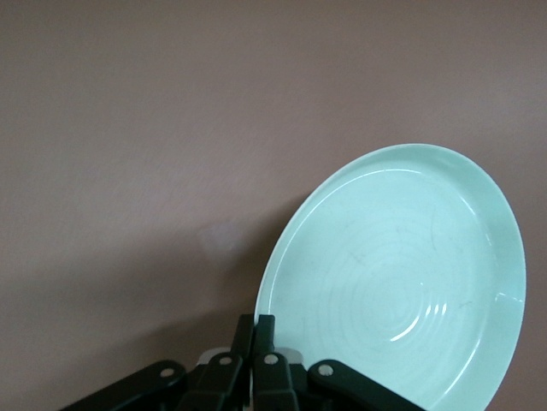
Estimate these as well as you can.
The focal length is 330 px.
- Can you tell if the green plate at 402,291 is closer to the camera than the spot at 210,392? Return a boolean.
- false
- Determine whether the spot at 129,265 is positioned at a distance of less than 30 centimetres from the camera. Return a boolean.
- true
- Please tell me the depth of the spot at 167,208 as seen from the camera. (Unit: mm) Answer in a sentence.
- In camera coordinates, the spot at 167,208 has a depth of 204 millimetres.
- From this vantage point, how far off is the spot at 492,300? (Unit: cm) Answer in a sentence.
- The range from the camera to the spot at 492,300 is 20.5 centimetres.
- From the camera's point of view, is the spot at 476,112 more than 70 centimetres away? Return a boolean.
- false
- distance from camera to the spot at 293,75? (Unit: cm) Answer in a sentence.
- The estimated depth of the spot at 293,75 from the camera is 23.4 centimetres.
